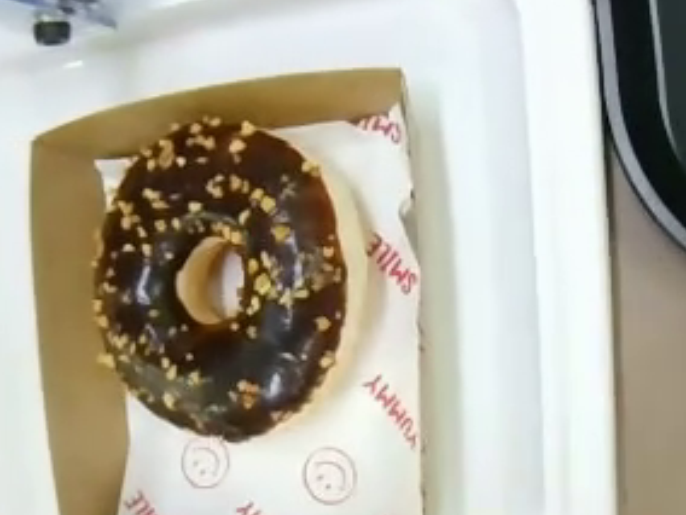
<question>Estimate depth: the spot at pixel [10, 511]. No need to be exact.</question>
<answer>Approximately 33cm.</answer>
<question>Give me the range from the camera to the spot at pixel [269, 6]. No need to be exact.</question>
<answer>Approximately 26cm.</answer>
<question>Determine the distance from the spot at pixel [158, 148] to the spot at pixel [433, 228]. No need to be exact.</question>
<answer>Approximately 8cm.</answer>
<question>How far do you reckon the spot at pixel [141, 315] is from the spot at pixel [349, 182]? No need to be exact.</question>
<answer>Approximately 7cm.</answer>
<question>Not the pixel distance, the real one: how far is the spot at pixel [269, 6] from the spot at pixel [44, 112]? No need to be exact.</question>
<answer>Approximately 11cm.</answer>
<question>camera distance: the spot at pixel [433, 228] less than the spot at pixel [44, 112]? Answer yes or no.</question>
<answer>Yes.</answer>
<question>i need the depth for the spot at pixel [141, 315]
No need to be exact.</question>
<answer>Approximately 25cm.</answer>
<question>Find the depth of the spot at pixel [158, 148]. No need to be exact.</question>
<answer>Approximately 25cm.</answer>
